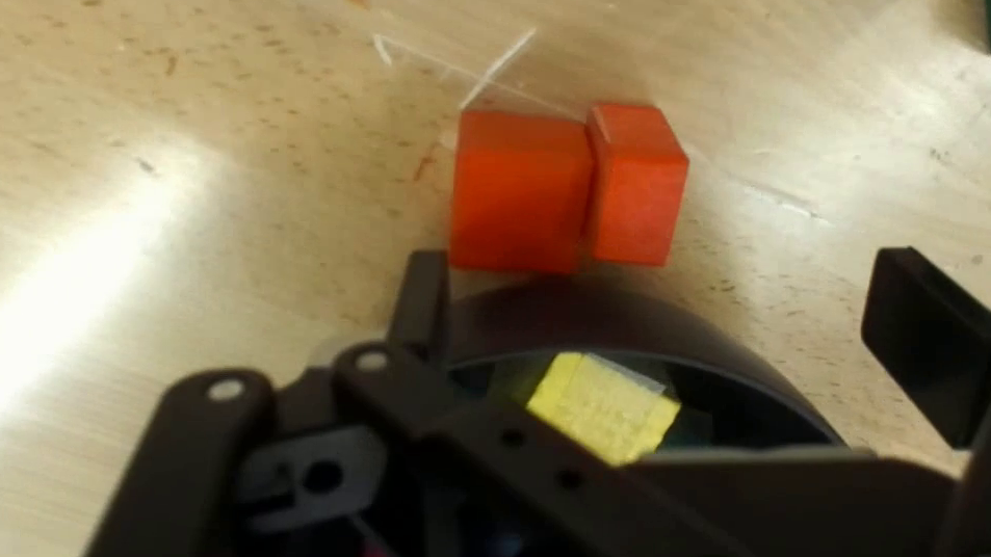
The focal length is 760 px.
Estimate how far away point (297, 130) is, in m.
0.203
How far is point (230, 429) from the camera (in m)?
0.096
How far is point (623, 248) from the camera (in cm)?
18.3
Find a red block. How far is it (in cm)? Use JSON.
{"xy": [524, 156], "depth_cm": 18.0}
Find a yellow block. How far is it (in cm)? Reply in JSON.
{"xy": [594, 400], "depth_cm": 20.5}
